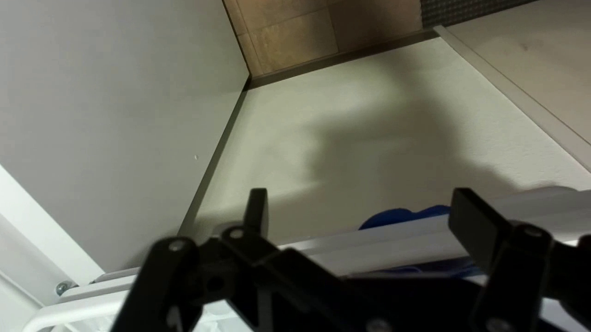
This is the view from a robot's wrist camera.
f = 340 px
Of pixel (x=347, y=72) and pixel (x=77, y=93), the one nearer the lens is pixel (x=77, y=93).
From the camera's viewpoint, the closer of pixel (x=276, y=64) and pixel (x=481, y=112) is pixel (x=481, y=112).
Comparing how far pixel (x=283, y=51) and pixel (x=108, y=157) are from the camera, the farther is pixel (x=283, y=51).
Along the camera's viewing axis, pixel (x=190, y=198) is 78.6 centimetres out.
